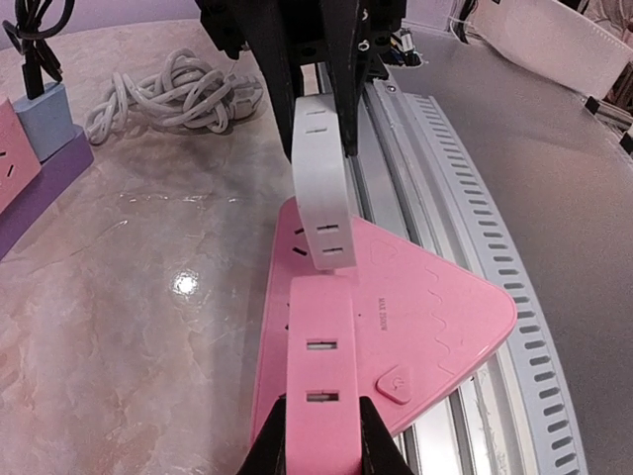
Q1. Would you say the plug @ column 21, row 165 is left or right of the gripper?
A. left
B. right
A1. A

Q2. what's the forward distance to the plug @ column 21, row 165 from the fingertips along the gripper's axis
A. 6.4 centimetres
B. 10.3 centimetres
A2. B

